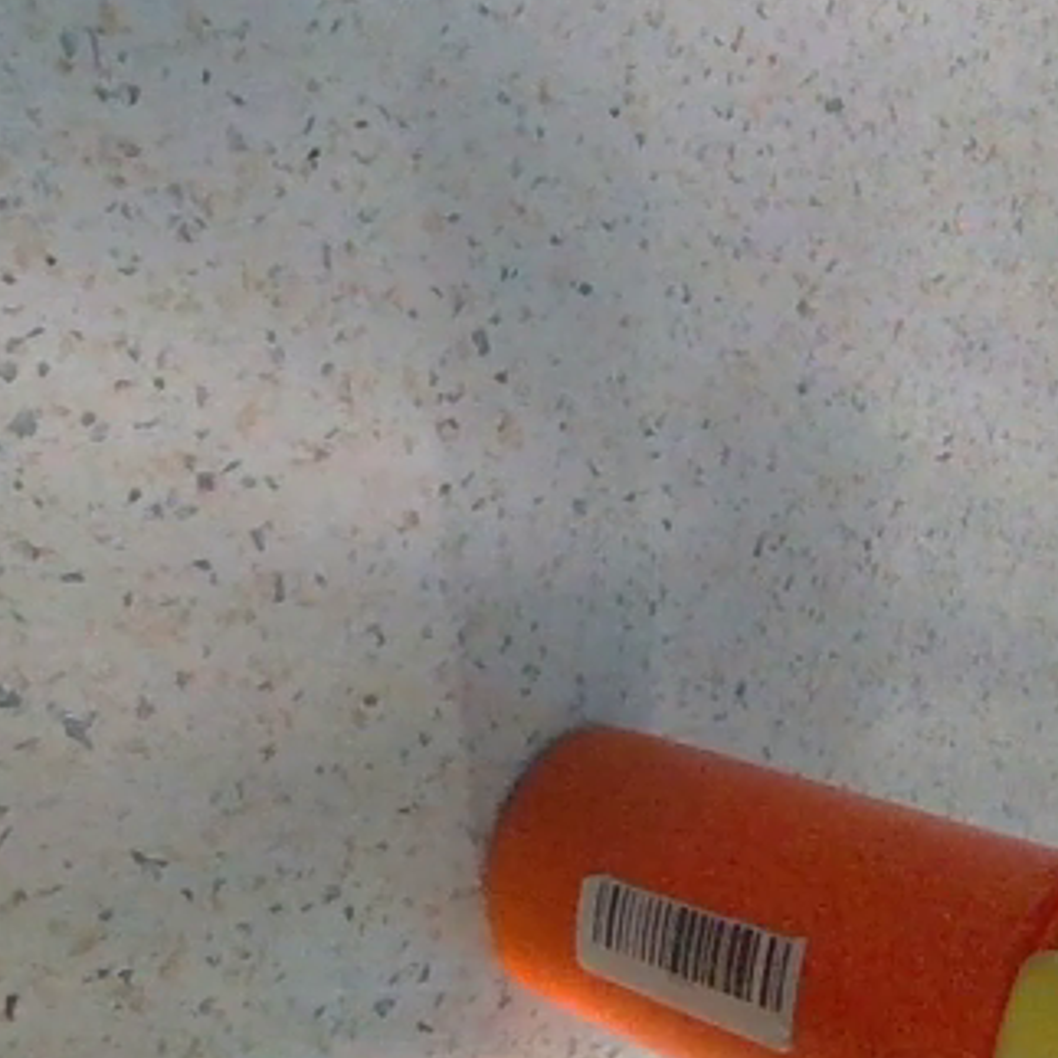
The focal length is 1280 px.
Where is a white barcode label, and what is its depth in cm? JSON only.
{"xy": [715, 967], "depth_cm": 19.2}
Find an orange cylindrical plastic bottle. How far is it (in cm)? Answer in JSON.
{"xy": [810, 941], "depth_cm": 18.3}
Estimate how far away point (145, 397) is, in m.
0.173
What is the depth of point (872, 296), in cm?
29.6
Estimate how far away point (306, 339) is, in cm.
19.0
